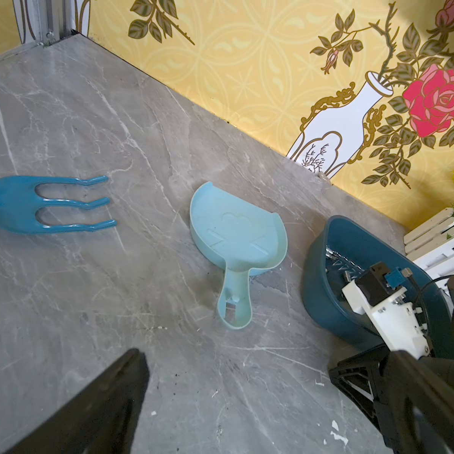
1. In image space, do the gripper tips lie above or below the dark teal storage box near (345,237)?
Below.
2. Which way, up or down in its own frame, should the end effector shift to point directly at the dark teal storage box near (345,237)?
Down.
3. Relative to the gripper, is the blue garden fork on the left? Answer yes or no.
Yes.
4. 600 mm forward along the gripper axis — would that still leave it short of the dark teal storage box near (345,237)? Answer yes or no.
No.
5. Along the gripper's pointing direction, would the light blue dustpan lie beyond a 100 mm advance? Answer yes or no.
Yes.
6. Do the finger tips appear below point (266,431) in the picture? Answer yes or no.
No.
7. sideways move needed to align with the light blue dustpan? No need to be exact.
Left 34 mm.
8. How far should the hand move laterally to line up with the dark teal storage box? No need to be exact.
Right 139 mm.
